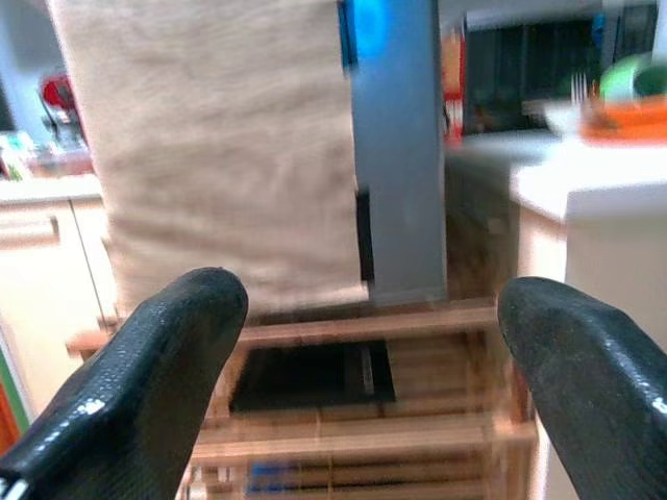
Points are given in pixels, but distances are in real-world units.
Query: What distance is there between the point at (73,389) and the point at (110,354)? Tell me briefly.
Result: Roughly 0.007 meters.
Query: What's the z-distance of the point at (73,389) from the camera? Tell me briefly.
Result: I'd say 0.058 meters.
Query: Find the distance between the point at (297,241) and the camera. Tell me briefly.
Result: 0.508 meters.
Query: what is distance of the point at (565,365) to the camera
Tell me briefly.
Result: It's about 0.076 meters away.
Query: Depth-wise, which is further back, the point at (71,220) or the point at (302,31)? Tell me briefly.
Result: Probably the point at (71,220).
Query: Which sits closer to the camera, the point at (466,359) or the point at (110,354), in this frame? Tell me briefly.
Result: The point at (110,354) sits closer.
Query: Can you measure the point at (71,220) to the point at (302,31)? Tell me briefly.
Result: Around 0.746 meters.
